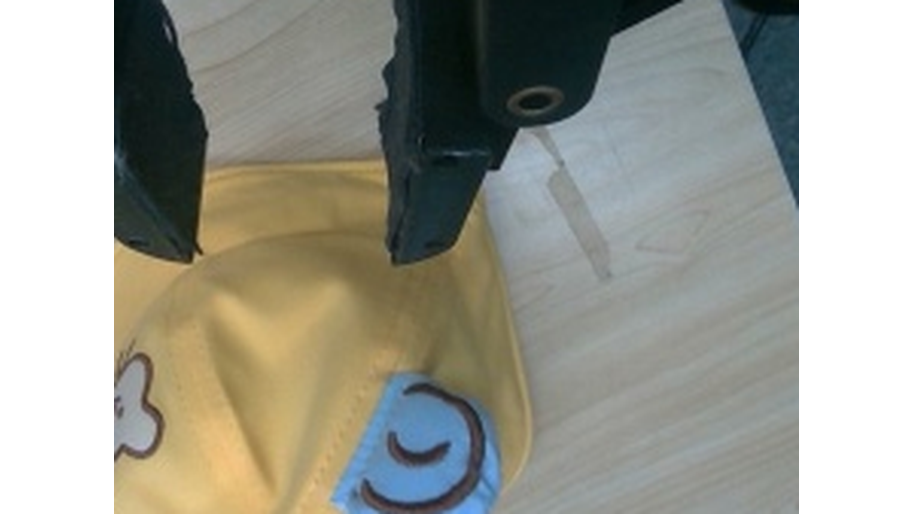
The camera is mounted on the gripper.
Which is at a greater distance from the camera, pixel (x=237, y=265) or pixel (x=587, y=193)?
Pixel (x=587, y=193)

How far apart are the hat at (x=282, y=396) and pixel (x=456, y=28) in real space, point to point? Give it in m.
0.14 m

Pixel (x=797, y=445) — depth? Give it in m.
0.35 m

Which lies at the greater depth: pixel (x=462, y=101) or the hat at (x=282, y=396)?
The hat at (x=282, y=396)

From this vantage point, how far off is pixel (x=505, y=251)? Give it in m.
0.28 m

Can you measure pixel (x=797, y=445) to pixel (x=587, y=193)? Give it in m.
0.17 m

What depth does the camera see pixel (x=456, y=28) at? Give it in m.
0.08 m

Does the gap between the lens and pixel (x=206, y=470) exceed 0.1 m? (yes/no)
Yes

